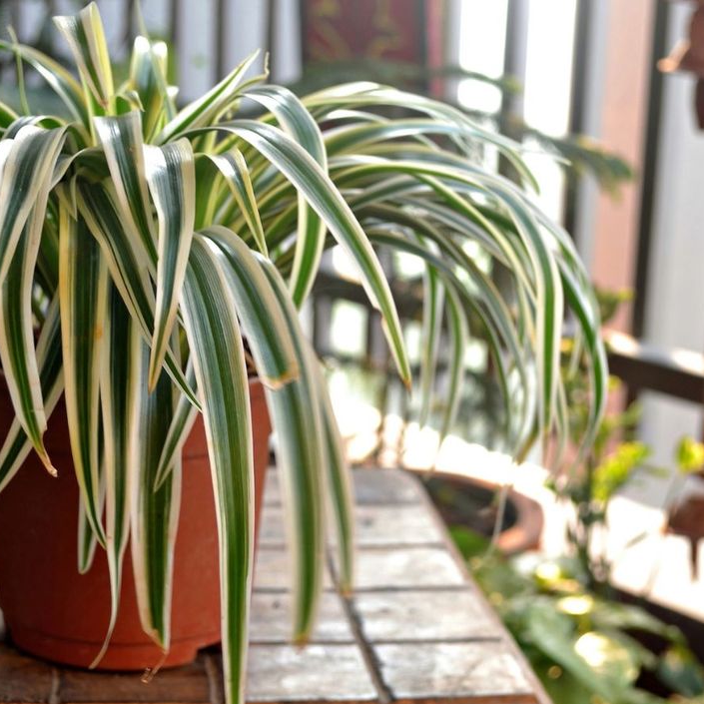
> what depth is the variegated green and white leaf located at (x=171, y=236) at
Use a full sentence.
The camera sees the variegated green and white leaf located at (x=171, y=236) at a depth of 99.1 cm.
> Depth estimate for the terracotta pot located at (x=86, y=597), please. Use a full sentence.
From where the picture was taken, the terracotta pot located at (x=86, y=597) is about 116.1 cm away.
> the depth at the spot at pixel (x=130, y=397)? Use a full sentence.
Relative to the camera, the spot at pixel (x=130, y=397) sits at a depth of 103.2 cm.
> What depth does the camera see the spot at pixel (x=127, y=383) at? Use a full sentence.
The range from the camera to the spot at pixel (x=127, y=383) is 104.1 cm.
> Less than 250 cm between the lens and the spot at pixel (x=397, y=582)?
Yes
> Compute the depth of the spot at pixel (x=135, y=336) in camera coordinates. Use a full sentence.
The image puts the spot at pixel (x=135, y=336) at a depth of 105.5 cm.
